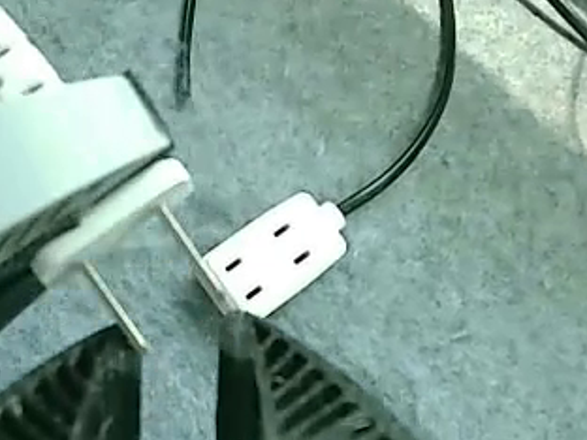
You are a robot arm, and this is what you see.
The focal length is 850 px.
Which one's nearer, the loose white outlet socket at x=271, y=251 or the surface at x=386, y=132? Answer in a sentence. That would be the loose white outlet socket at x=271, y=251.
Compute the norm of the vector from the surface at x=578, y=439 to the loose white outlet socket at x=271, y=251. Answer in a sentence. It's about 129 millimeters.
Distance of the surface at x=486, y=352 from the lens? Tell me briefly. About 325 millimeters from the camera.
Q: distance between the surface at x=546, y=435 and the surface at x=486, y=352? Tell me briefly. ~34 millimeters
